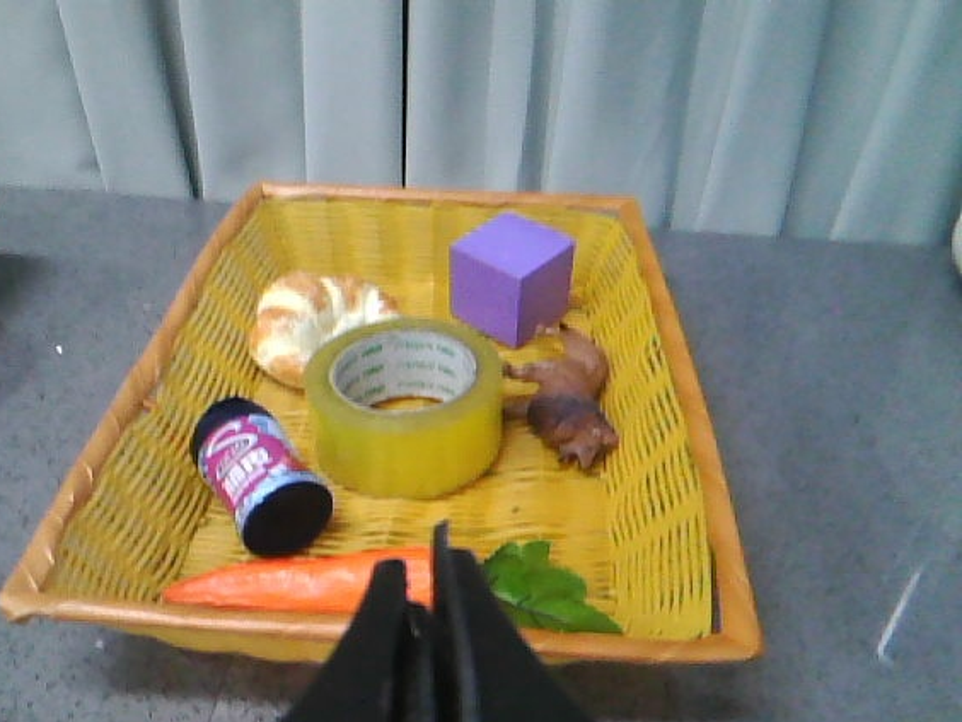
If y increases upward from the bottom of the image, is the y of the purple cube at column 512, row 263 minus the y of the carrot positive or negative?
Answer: positive
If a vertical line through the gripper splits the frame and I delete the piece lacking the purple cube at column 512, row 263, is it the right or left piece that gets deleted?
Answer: left
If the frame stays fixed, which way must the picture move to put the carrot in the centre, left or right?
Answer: right
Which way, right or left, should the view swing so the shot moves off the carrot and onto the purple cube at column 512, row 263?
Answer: right
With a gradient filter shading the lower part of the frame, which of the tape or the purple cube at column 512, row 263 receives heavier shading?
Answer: the tape
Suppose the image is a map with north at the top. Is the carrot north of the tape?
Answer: no
